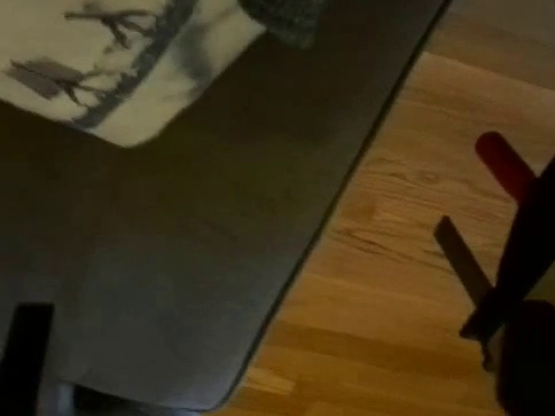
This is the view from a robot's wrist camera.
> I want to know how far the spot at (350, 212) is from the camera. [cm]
About 132.9 cm.
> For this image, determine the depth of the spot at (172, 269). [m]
About 0.749 m.
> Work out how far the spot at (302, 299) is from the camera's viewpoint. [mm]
About 1418 mm.
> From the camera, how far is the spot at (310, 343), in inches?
About 58.4 in.
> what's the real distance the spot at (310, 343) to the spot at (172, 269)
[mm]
About 770 mm.
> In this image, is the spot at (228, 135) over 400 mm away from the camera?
Yes.
